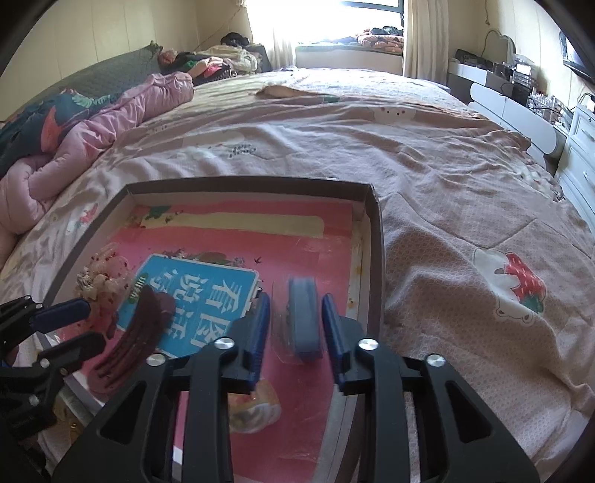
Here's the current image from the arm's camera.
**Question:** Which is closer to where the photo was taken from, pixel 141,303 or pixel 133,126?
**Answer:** Pixel 141,303 sits closer.

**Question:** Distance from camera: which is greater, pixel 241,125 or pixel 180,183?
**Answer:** Pixel 241,125, by depth.

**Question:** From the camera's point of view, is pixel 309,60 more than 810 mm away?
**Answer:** Yes

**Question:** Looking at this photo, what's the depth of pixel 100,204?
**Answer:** Maybe 280 mm.

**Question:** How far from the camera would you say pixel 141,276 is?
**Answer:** About 177 mm.

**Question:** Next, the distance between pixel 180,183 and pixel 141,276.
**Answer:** approx 109 mm

